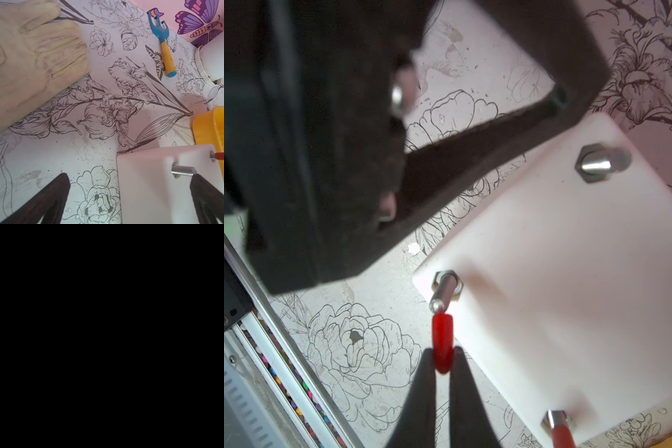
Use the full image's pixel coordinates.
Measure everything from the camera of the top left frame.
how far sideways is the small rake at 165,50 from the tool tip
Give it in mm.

98 mm right to line up with the small rake at 165,50.

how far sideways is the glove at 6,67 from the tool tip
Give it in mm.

157 mm left to line up with the glove at 6,67.

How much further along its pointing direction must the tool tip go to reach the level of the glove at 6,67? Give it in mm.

Roughly 102 mm.

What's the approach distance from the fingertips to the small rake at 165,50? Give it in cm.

Roughly 32.9 cm ahead of the tips.

